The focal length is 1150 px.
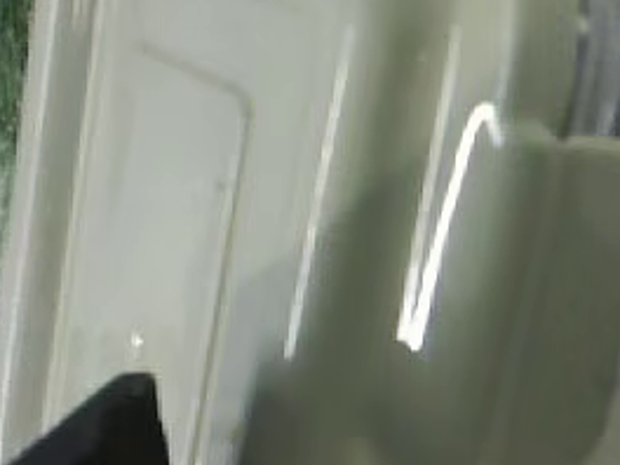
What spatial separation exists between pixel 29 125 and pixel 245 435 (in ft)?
0.223

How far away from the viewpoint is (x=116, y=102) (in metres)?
0.150

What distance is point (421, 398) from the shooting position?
107mm

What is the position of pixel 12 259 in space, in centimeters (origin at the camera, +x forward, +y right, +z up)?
(17.6, -4.2, -0.4)

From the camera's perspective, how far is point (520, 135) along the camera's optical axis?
98 millimetres

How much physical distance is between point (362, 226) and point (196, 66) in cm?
3.4

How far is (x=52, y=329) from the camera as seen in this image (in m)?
0.170

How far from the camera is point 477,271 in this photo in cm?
10.2

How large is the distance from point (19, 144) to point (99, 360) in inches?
1.44

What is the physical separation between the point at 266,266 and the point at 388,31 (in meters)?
0.029

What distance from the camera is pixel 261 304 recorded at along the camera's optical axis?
12.0 centimetres

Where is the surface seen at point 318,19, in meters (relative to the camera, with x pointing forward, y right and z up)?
(0.111, 0.001, 0.020)

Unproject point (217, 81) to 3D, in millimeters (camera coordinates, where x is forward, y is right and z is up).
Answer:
(128, -10, 16)

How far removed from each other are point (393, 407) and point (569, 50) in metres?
0.037

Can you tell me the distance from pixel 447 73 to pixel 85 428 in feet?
0.147

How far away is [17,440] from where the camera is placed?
17.7 centimetres

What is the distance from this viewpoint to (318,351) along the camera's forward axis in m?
0.113

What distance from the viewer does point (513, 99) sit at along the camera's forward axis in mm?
98
